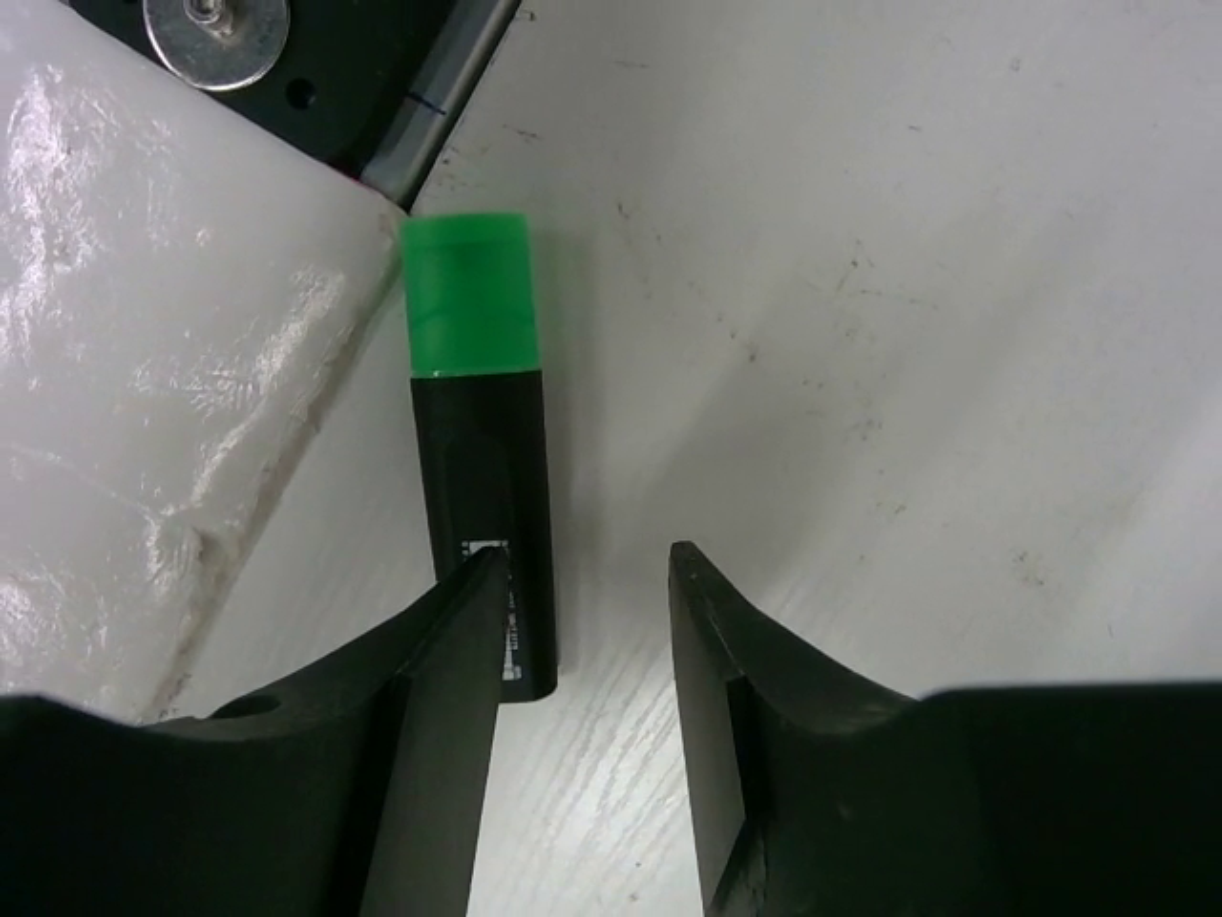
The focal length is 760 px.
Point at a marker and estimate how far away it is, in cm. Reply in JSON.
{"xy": [478, 373], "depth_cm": 14.7}
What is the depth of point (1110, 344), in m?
0.161
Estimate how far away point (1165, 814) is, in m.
0.030
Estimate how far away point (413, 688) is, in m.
0.080
